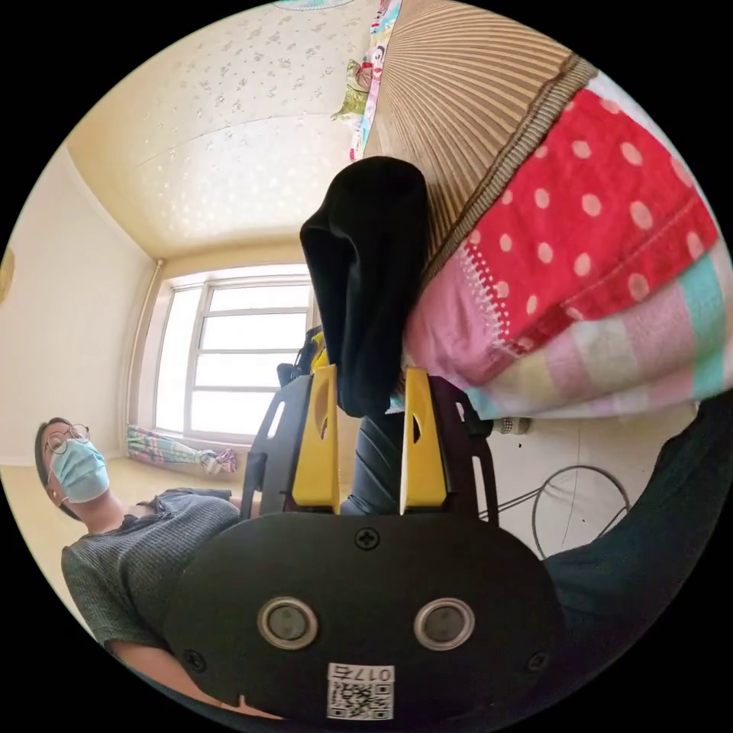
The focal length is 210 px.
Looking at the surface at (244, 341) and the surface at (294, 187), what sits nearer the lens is the surface at (294, 187).
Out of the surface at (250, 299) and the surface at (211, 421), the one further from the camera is the surface at (250, 299).
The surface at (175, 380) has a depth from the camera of 1.90 meters.
